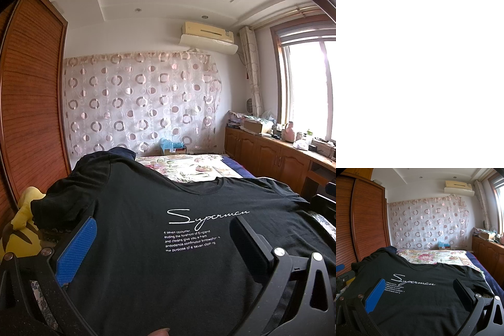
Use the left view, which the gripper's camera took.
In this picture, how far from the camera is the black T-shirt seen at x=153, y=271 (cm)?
Around 19.5cm.
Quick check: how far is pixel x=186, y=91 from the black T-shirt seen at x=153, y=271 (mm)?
Approximately 2132mm.
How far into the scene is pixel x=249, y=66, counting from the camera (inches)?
67.9in, roughly.
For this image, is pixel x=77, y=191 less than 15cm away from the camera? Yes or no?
no
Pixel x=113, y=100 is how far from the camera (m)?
The depth is 1.824m.
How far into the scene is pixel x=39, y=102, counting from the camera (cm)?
It's roughly 68.6cm from the lens.
